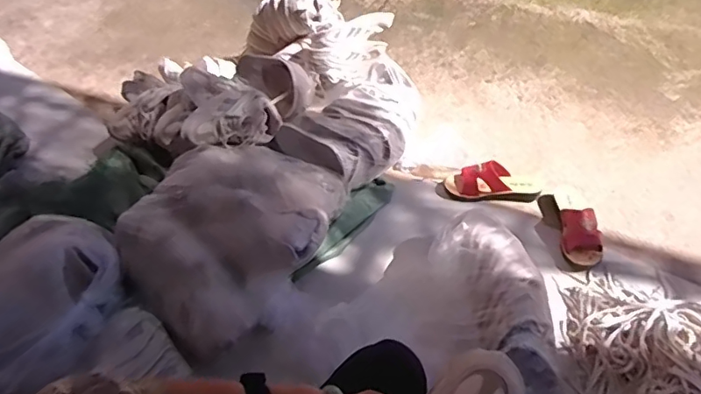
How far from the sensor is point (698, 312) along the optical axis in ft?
3.478

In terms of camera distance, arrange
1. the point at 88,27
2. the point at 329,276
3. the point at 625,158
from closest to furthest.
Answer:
the point at 329,276 → the point at 625,158 → the point at 88,27

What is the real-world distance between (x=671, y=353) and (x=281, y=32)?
1.168 metres

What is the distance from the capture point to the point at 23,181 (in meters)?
1.404

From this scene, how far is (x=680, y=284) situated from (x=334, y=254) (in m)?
0.758

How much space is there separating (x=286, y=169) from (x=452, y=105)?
2.198 ft

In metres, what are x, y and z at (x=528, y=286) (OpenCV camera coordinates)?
(0.325, 0.164, 0.974)

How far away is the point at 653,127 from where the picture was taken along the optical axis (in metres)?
1.529

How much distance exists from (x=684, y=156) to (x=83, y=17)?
2.100m

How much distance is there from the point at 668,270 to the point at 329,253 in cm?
76.5

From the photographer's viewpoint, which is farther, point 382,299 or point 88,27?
point 88,27

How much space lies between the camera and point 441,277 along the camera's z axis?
3.418 feet

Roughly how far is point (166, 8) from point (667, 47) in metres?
1.863

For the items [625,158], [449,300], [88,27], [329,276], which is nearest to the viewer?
[449,300]

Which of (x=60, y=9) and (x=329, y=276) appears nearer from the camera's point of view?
(x=329, y=276)

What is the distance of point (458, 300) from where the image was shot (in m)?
1.004

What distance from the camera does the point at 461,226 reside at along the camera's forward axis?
107.7 centimetres

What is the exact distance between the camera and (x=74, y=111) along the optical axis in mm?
1622

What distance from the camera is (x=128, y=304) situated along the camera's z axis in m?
1.045

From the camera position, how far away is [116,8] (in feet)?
6.924

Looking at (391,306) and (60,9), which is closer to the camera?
(391,306)

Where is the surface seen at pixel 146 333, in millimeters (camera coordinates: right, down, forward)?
(-374, 250, 982)

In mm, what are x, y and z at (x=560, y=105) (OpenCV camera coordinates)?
(634, -277, 1615)
